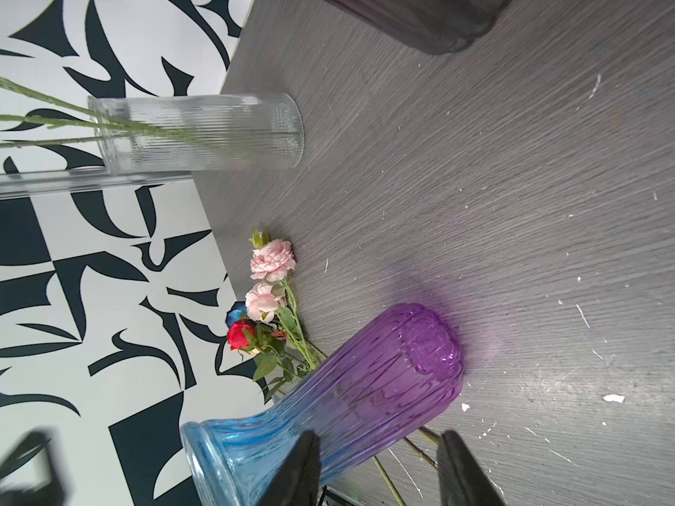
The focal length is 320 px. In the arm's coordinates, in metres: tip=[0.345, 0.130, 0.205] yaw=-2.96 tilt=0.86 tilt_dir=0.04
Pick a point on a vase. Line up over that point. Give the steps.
Vase: pixel (201, 132)
Going straight down, the gripper lands at: (592, 272)
Offset right in the image ≈ -0.350 m
Offset up in the image ≈ 0.083 m
Image right, in the arm's axes = (cos(yaw), sin(yaw)) = (cos(-2.96), sin(-2.96)) = (-0.984, -0.181)
Image up, in the arm's axes = (-sin(yaw), cos(yaw)) = (0.181, -0.984)
Move = offset right × image right + offset up × image up = -0.350 × (-0.984, -0.181) + 0.083 × (0.181, -0.984) = (0.359, -0.018) m
New position = tip + move = (0.345, 0.130) + (0.359, -0.018) = (0.704, 0.112) m
Length of the move = √(0.359² + (-0.018)²) = 0.359 m
Lined up before moving (within 0.02 m)? 0.359 ≥ 0.02, so no
